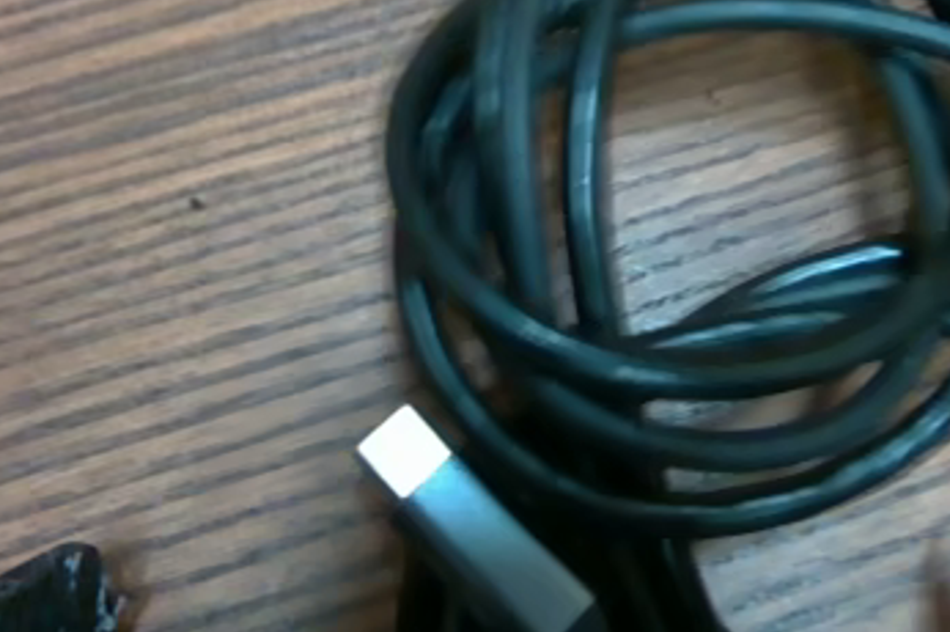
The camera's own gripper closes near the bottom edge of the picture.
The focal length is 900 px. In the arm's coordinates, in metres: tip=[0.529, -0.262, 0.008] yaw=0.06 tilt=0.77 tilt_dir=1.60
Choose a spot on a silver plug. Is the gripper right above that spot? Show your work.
Silver plug: at (470, 517)
Where the gripper would land: (550, 602)
Gap right in the picture ≈ -0.009 m
Gap up in the picture ≈ 0.009 m
Picture right, in the arm's axes = (cos(yaw), sin(yaw)) = (cos(0.06), sin(0.06)) = (0.998, 0.060)
Picture up, in the arm's axes = (-sin(yaw), cos(yaw)) = (-0.060, 0.998)
Move = gap right · picture right + gap up · picture up = -0.009 · (0.998, 0.060) + 0.009 · (-0.060, 0.998) = (-0.010, 0.008) m
New position = tip + move = (0.529, -0.262) + (-0.010, 0.008) = (0.519, -0.254) m
Length of the move = √((-0.010)² + 0.008²) = 0.013 m
Lined up (within 0.02 m)? 0.013 < 0.02, so yes
